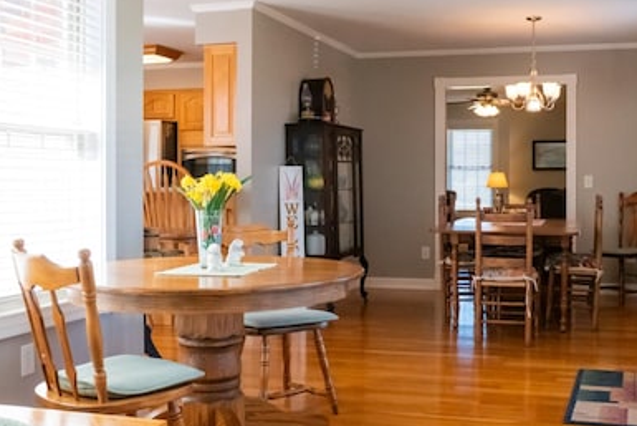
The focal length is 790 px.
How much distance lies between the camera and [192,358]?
3.00 metres

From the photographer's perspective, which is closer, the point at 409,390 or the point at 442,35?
the point at 409,390

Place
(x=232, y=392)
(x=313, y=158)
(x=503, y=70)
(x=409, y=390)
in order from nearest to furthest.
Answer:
(x=232, y=392)
(x=409, y=390)
(x=313, y=158)
(x=503, y=70)

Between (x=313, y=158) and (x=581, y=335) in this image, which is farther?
(x=313, y=158)

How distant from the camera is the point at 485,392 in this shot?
13.1 ft

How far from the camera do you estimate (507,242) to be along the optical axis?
536cm

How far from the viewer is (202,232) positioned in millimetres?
3151

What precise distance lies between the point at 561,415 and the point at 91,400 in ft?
7.03

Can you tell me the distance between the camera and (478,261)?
531 cm

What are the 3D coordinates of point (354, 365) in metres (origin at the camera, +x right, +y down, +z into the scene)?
(0.22, 0.89, 4.65)

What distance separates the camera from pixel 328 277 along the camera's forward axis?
112 inches

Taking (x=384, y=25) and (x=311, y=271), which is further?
(x=384, y=25)

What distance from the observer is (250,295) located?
2.59 meters

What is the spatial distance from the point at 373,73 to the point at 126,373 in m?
5.88

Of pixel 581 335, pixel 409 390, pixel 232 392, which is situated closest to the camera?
pixel 232 392

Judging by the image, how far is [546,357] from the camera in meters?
4.75

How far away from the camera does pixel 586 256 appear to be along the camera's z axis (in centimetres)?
613

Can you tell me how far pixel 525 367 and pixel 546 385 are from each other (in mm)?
416

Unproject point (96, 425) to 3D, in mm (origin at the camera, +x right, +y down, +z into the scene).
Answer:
(-300, 288, 1123)

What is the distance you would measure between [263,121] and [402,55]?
249 cm

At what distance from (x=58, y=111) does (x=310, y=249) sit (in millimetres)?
3205

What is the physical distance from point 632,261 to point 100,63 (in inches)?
216

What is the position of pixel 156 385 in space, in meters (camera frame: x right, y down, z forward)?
(-0.50, 0.54, 2.56)
